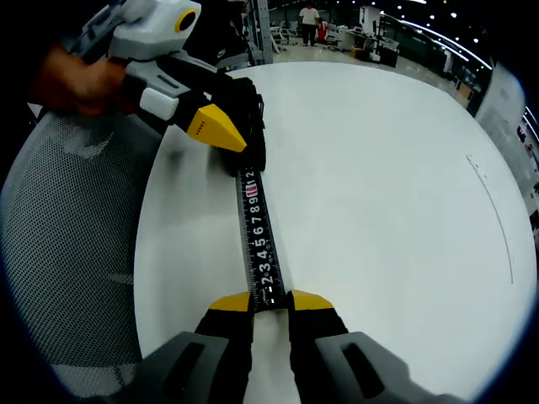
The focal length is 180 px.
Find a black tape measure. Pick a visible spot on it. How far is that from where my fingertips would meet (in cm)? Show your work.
Where the fingertips would meet: pixel (277, 289), depth: about 12.5 cm
Black tape measure: pixel (268, 290), depth: about 11.5 cm
Ahead = object depth - fingertip depth = 11.5 - 12.5 = -1.0 cm
Right of the fingertips: about -0.7 cm
Down from the fingertips: about -0.4 cm
Distance = sqrt(ahead^2 + right^2 + down^2) = sqrt((-1.0)^2 + (-0.7)^2 + (-0.4)^2) = 1.3 cm
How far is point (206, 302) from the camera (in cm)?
12.5
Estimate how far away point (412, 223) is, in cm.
14.2
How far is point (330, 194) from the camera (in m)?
0.166
